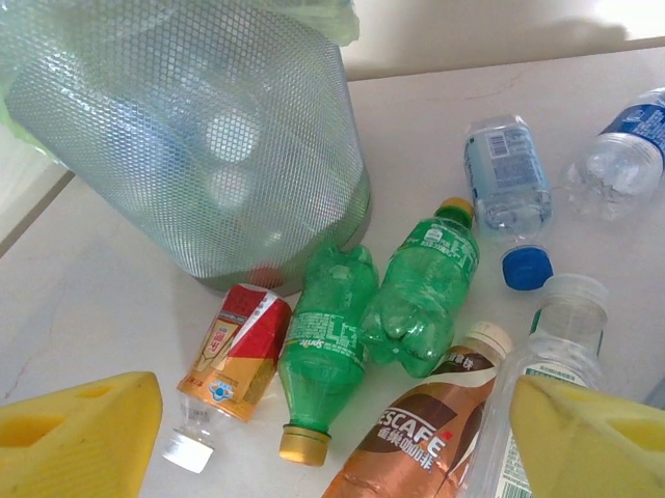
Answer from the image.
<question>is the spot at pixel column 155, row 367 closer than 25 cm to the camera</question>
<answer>No.</answer>
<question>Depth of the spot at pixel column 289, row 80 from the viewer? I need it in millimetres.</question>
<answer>247 mm.</answer>
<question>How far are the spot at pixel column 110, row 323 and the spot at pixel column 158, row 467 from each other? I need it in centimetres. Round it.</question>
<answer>17 cm.</answer>
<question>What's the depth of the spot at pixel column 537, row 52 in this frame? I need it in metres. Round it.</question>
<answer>0.51 m.</answer>
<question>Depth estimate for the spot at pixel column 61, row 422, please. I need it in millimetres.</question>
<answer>69 mm.</answer>
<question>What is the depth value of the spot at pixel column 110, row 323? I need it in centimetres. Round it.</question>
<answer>42 cm.</answer>
